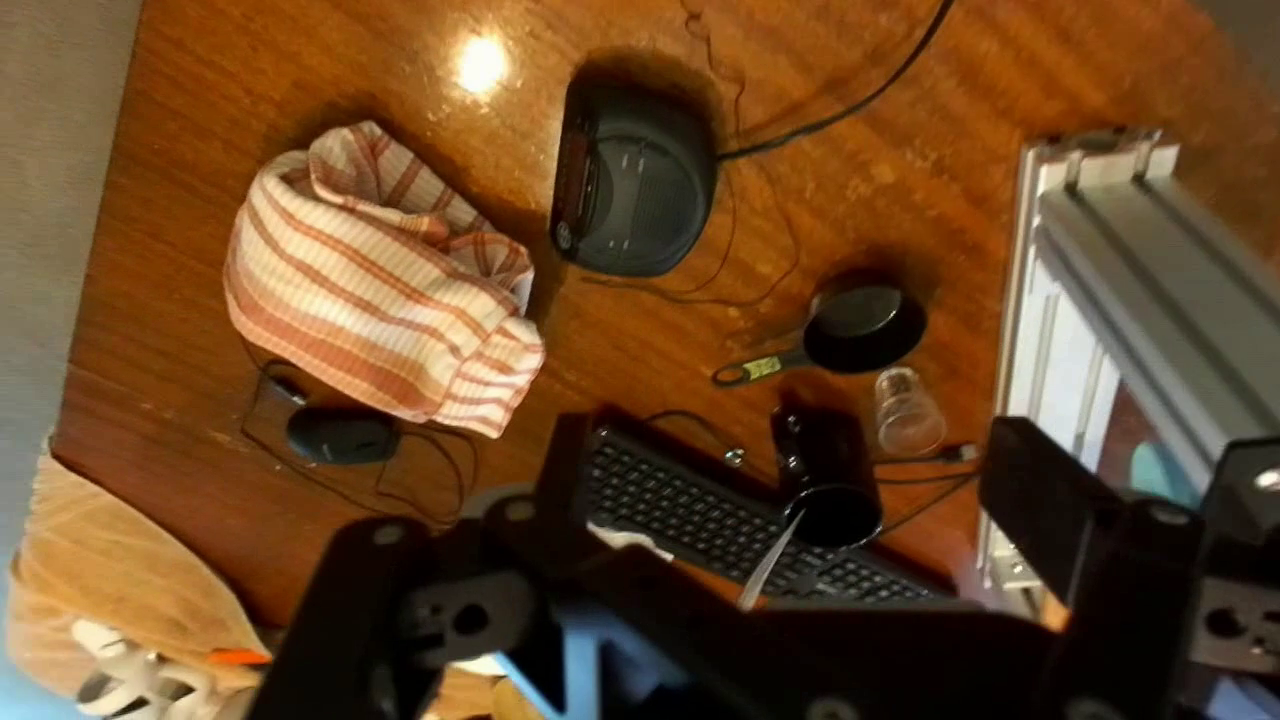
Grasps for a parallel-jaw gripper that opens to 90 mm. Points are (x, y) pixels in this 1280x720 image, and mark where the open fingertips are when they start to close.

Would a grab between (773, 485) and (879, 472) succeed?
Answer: Yes

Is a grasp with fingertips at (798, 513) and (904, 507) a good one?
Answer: No

